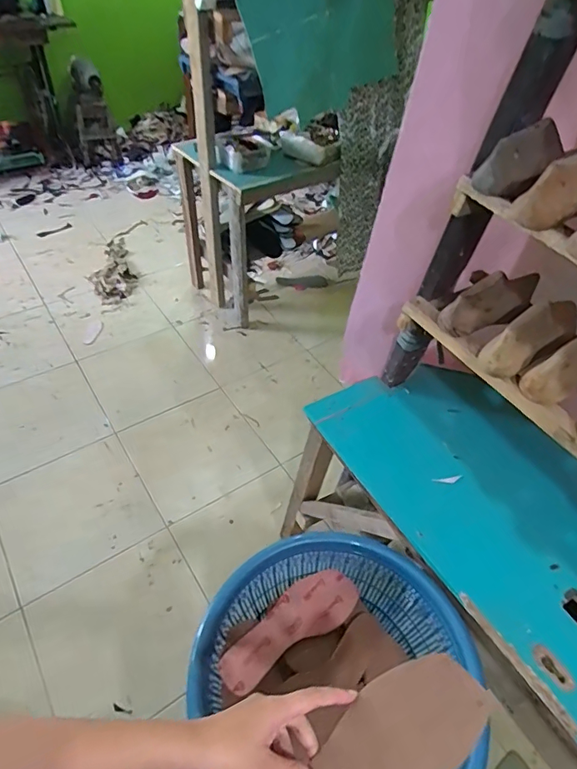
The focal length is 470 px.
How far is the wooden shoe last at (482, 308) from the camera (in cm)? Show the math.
Opposite edges: (436, 322), (538, 281)
Actual span ≈ 16.7 cm
Span in pixels = √((538 - 436)² + (322 - 281)²) = 110 px
Depth = focal length × actual span / span in pixels = 470 × 16.7 / 110 = 71.4 cm
